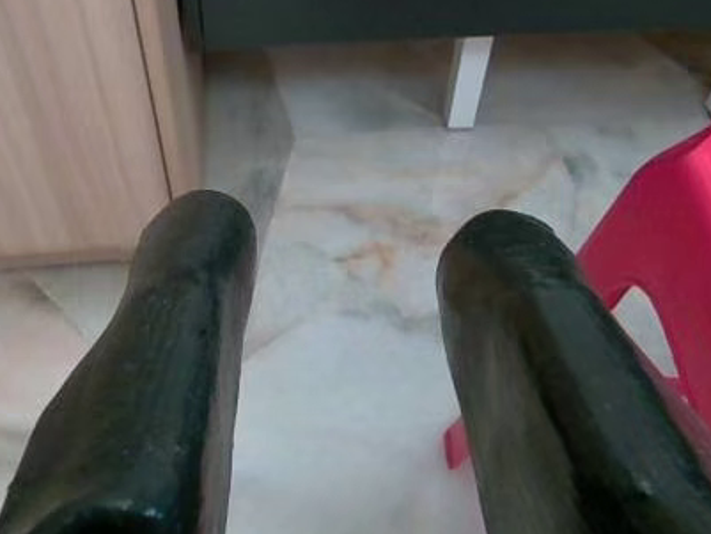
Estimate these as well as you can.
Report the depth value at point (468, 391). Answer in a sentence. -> From the viewpoint of this photo, point (468, 391) is 3.7 inches away.
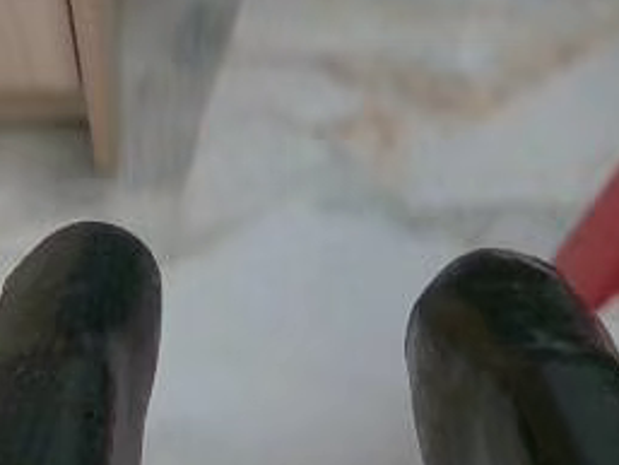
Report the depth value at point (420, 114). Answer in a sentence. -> From the viewpoint of this photo, point (420, 114) is 32.6 inches away.
